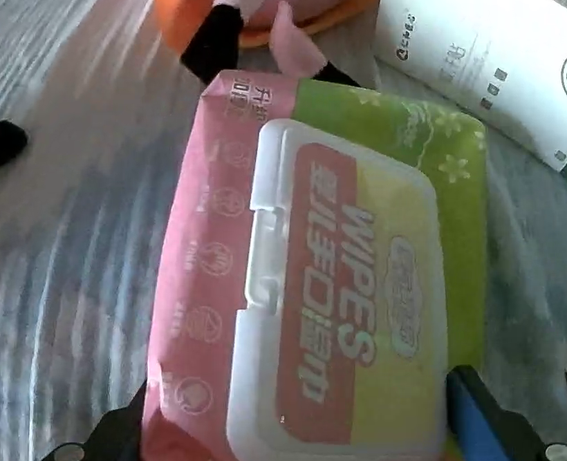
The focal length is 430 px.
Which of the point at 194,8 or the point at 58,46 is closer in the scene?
the point at 194,8

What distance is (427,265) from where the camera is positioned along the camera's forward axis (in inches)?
4.37

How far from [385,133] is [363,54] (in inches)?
3.81

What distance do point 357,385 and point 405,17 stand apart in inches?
6.50

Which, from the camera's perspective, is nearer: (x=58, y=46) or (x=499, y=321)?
(x=499, y=321)

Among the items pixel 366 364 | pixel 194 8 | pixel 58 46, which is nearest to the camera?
pixel 366 364

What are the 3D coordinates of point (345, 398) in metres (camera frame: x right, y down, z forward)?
(0.013, 0.037, 0.088)

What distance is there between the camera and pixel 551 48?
133 mm

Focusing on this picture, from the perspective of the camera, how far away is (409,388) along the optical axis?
0.094m

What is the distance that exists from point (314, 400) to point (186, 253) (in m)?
0.044

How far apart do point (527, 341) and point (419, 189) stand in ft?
0.250

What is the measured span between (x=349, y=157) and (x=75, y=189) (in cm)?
12.4

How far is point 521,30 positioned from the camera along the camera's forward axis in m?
0.138

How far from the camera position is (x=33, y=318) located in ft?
0.476

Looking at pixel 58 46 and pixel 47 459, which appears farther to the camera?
pixel 58 46

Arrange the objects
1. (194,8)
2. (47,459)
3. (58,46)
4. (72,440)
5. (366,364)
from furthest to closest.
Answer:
(58,46)
(194,8)
(72,440)
(366,364)
(47,459)

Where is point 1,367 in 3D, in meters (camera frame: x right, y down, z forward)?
(-0.113, 0.052, 0.136)

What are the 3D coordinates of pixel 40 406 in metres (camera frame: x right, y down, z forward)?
(-0.091, 0.063, 0.129)

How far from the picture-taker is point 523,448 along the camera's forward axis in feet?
0.224

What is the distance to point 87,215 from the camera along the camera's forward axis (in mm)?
166

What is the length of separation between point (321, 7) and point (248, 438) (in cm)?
19.6

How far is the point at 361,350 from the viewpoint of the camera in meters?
0.094

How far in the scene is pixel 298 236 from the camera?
0.100m
